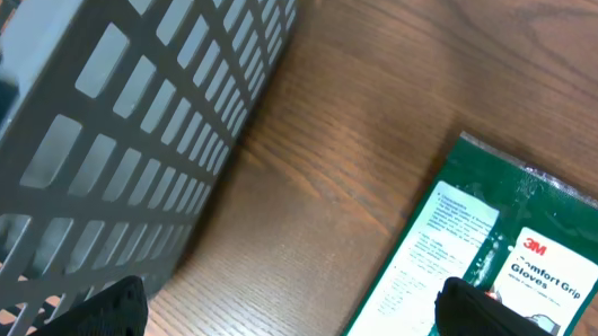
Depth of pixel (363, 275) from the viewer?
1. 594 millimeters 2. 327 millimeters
2
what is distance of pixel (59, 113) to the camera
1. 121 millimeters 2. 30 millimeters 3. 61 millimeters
1
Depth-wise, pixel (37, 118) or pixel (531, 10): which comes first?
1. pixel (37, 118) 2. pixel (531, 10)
1
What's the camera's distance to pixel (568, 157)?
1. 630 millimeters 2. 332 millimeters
2
